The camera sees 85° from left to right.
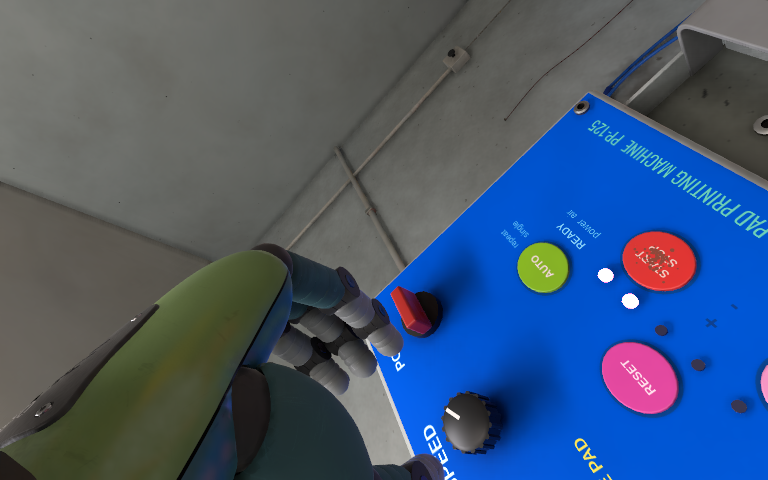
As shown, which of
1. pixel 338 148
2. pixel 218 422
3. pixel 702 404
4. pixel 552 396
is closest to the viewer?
pixel 218 422

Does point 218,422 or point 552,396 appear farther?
point 552,396

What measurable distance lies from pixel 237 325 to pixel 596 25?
173.7 cm

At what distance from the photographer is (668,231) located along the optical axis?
22.5 centimetres

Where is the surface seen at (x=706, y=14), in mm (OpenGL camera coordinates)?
(180, 126, -234)

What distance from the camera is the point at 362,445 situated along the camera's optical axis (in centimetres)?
10.8

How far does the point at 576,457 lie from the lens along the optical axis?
0.212 meters

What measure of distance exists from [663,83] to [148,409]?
32.8 centimetres

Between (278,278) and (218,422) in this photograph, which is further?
(278,278)

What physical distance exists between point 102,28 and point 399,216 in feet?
4.461

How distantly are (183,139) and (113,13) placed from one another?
21.70 inches

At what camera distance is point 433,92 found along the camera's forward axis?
6.322ft

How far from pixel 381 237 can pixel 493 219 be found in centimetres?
143.2

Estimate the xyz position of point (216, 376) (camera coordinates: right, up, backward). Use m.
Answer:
(-0.034, -0.028, -0.086)

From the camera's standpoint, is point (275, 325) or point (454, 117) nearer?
point (275, 325)

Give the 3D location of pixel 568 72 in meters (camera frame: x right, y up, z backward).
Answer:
(0.641, 0.582, -1.456)

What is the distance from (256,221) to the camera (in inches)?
94.70

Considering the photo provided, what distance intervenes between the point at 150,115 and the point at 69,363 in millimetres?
1064

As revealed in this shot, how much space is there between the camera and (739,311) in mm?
192

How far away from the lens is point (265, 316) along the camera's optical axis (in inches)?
4.31

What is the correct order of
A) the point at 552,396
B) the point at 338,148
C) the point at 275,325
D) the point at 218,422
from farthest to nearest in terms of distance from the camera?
the point at 338,148 > the point at 552,396 > the point at 275,325 > the point at 218,422

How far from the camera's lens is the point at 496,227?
0.982 feet

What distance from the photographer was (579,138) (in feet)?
0.928
